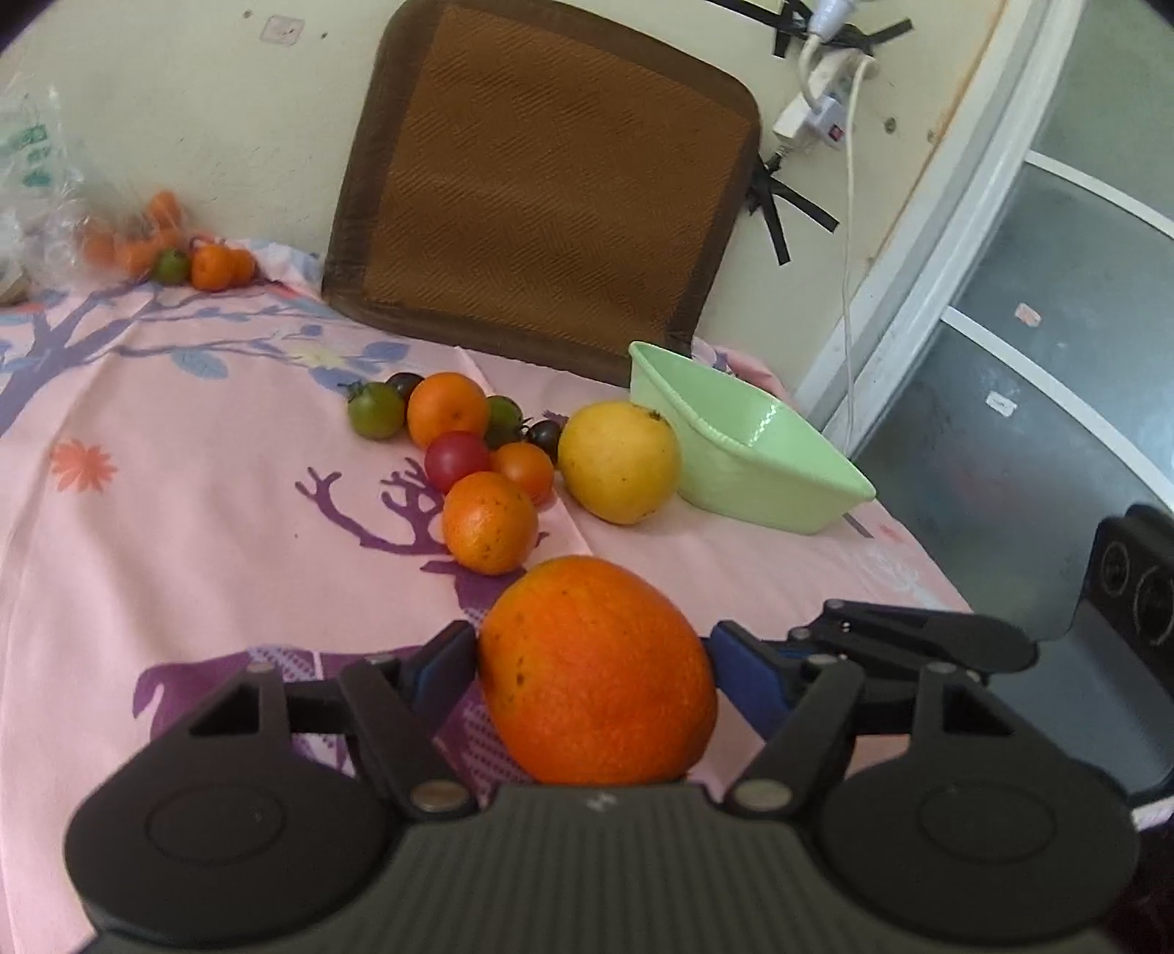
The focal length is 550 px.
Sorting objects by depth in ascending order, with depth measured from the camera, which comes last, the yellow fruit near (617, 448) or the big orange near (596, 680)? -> the yellow fruit
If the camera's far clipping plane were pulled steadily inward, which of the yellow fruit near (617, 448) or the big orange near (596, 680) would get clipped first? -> the yellow fruit
